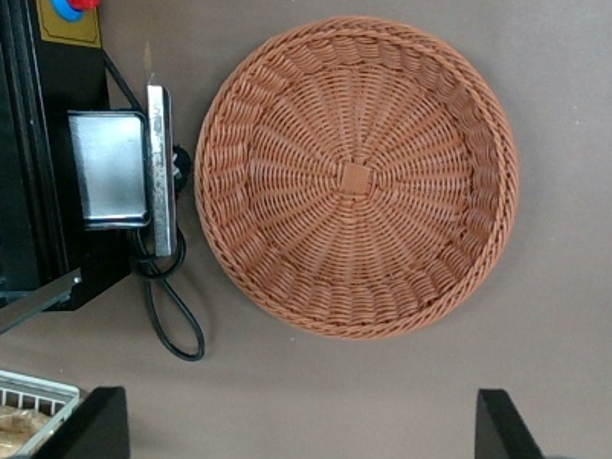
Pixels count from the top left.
If you measured from the camera, how much farther would the spot at pixel <441, 444> be than the spot at pixel <298, 73>?
1: 0.09 meters 2: 0.04 meters 3: 0.13 meters 4: 0.06 meters

1

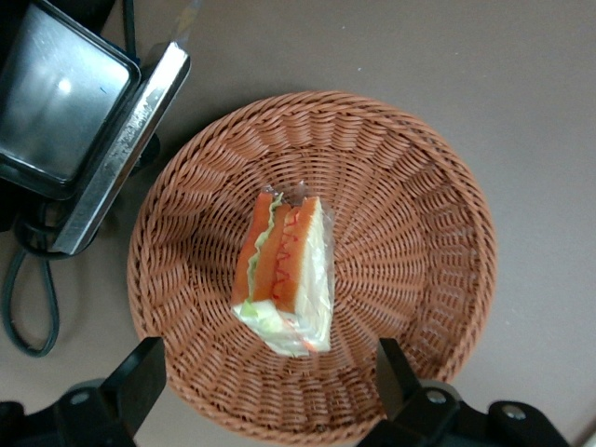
If you measured from the camera, how much farther would the spot at pixel <275, 168> be than the spot at pixel <252, 256>?
1: 0.14 meters 2: 0.07 meters

2

